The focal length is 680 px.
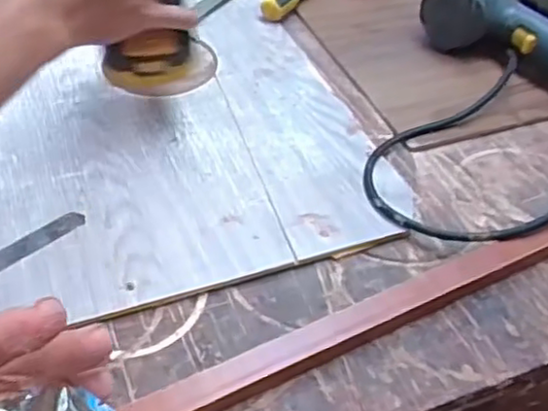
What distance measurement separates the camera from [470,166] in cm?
61.6

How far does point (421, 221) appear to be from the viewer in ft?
1.842

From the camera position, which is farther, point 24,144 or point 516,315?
point 24,144

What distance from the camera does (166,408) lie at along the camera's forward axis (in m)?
0.428

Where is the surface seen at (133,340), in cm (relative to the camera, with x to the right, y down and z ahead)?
(-9.6, 9.1, 47.3)

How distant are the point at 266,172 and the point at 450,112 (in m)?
0.188

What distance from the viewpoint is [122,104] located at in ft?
2.083

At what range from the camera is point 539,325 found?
50.5 cm

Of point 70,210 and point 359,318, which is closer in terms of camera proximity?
point 359,318

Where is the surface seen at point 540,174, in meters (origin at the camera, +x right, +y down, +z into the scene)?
(0.234, -0.029, 0.619)

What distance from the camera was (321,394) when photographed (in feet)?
1.505

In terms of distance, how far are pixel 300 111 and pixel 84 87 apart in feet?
0.690

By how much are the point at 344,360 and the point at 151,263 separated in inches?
6.02

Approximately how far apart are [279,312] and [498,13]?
0.394 meters

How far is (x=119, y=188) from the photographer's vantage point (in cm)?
55.7

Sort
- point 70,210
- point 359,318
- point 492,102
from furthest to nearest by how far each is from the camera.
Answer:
point 492,102 > point 70,210 > point 359,318

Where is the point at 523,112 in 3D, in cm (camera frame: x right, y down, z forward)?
(23.9, -9.1, 67.0)

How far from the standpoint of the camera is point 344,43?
0.739 m

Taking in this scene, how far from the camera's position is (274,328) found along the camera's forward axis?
48.8 centimetres

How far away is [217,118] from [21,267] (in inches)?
8.91

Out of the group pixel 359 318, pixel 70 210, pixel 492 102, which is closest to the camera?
pixel 359 318

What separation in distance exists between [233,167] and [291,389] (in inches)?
7.93

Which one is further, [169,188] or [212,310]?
[169,188]
